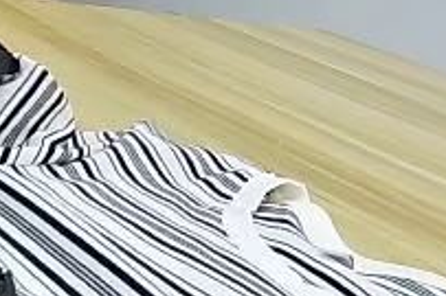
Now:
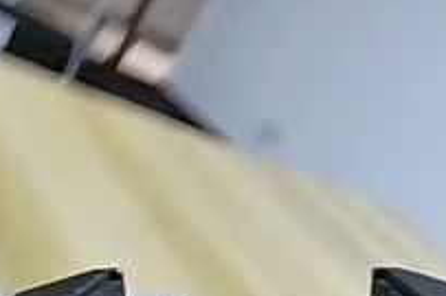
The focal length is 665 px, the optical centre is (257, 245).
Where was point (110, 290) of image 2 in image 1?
on the gripper
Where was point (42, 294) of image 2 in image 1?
on the gripper
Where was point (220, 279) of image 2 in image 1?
[206, 110]
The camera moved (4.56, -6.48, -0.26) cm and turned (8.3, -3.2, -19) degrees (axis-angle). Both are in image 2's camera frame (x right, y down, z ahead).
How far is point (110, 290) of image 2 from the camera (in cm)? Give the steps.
Match in image 1: it moves with the camera, so can't triangulate
Depth by eye ≈ 10.0 cm
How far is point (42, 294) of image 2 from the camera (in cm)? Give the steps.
Match in image 1: it moves with the camera, so can't triangulate
Depth by eye ≈ 8.6 cm
